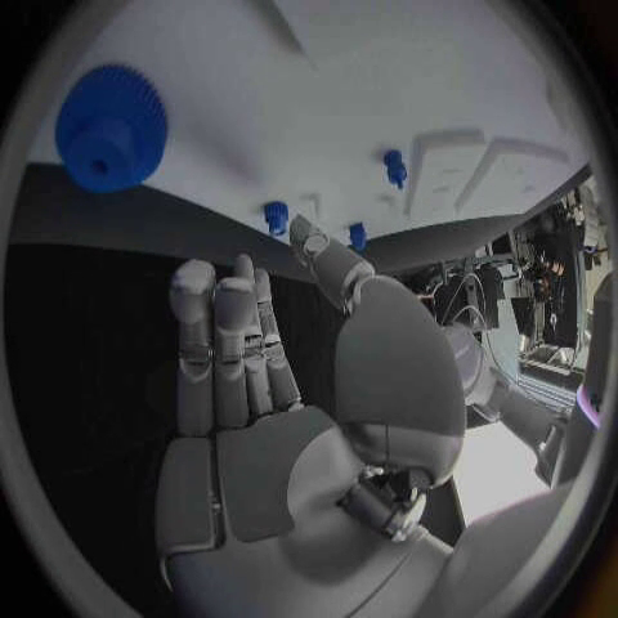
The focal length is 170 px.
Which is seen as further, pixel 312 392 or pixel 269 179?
pixel 312 392

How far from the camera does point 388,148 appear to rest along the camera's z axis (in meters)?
0.089

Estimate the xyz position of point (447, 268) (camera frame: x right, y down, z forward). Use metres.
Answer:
(1.009, -0.224, 0.966)

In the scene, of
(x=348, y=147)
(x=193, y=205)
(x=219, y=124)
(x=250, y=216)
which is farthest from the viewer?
(x=250, y=216)

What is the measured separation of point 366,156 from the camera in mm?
97

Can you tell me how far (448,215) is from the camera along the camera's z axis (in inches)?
6.68

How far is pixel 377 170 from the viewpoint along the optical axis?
0.111 meters

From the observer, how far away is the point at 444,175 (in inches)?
3.82

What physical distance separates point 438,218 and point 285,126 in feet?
0.713

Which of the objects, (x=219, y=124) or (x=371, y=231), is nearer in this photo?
(x=219, y=124)

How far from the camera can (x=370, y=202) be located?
15.6 centimetres

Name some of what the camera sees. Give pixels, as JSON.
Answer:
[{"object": "blue gear", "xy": [112, 126]}]

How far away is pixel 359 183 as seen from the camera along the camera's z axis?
4.98 inches

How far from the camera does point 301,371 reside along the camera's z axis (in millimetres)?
1239

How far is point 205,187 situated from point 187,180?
14 mm

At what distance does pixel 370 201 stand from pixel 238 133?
13.0cm

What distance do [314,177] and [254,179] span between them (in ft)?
0.147

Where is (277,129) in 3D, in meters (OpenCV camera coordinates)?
(-0.014, -0.077, 0.074)
